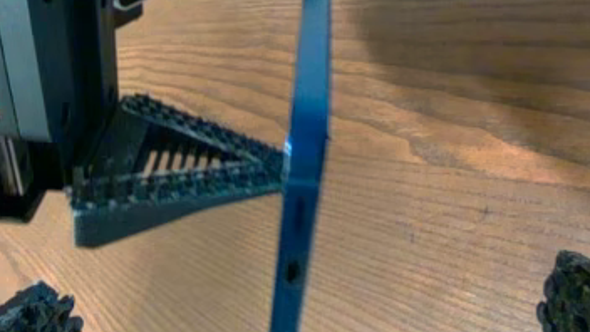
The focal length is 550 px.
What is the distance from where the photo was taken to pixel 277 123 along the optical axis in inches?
13.98

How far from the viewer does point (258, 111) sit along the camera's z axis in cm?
37.2

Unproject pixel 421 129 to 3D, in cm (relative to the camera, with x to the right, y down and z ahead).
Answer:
(6.3, -1.8, 27.1)

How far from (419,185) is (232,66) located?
204 millimetres

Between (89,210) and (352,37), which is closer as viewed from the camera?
(89,210)

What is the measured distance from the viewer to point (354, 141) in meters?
0.30

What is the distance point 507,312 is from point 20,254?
57.3cm

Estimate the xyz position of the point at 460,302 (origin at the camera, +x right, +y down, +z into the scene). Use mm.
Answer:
(69, 57, 234)

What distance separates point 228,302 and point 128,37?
1.167ft

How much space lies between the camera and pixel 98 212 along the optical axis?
0.17 m

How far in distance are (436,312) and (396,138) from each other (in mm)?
87

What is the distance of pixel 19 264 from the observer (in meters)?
0.62

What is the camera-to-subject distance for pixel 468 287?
0.23 meters

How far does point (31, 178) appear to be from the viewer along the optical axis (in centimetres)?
17.5

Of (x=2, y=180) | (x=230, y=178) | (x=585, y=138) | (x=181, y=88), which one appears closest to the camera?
(x=2, y=180)

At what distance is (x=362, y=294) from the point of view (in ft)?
0.89

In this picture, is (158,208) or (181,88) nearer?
(158,208)

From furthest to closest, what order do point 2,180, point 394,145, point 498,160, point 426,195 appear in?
1. point 394,145
2. point 426,195
3. point 498,160
4. point 2,180

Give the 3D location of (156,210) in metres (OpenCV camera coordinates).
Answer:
(-0.046, 0.014, 0.180)

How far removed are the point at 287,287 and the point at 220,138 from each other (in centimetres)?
9.6

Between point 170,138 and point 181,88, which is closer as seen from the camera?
point 170,138

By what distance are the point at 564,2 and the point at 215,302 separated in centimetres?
25.9

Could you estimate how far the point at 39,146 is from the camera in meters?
0.18
